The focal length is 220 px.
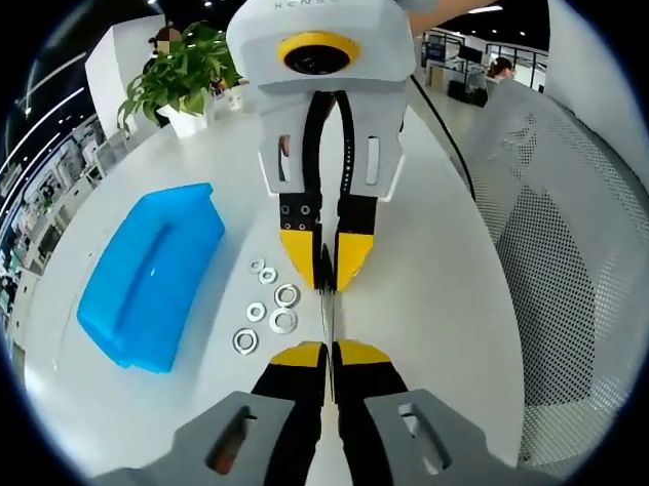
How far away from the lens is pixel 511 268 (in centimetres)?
15.4

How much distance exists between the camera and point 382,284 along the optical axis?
0.15m

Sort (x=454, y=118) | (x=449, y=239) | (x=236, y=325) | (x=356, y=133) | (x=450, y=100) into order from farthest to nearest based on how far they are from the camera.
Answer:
1. (x=450, y=100)
2. (x=454, y=118)
3. (x=449, y=239)
4. (x=236, y=325)
5. (x=356, y=133)

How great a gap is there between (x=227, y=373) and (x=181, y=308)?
0.06m

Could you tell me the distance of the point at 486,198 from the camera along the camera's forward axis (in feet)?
0.67

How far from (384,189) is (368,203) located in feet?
0.04

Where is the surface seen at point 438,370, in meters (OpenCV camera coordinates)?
(0.072, 0.081, 0.106)

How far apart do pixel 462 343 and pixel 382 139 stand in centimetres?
13.8

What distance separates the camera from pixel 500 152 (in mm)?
181

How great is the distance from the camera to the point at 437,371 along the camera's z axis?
0.10 m

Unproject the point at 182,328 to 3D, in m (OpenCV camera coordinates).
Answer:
(-0.115, 0.069, 0.137)

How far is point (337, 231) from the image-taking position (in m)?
0.12

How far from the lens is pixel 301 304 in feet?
0.49

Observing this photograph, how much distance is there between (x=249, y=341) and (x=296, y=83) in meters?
0.16

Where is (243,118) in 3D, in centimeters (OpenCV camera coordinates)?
(-21.8, -33.6, 48.6)

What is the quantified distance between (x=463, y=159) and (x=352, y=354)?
0.938 ft

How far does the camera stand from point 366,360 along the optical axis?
3.24 inches

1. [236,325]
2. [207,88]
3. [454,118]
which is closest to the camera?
[236,325]

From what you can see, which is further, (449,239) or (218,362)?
(449,239)

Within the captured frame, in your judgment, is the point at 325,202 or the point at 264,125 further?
the point at 325,202

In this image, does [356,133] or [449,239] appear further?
[449,239]

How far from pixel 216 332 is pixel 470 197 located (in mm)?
282

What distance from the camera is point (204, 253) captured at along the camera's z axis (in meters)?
0.17
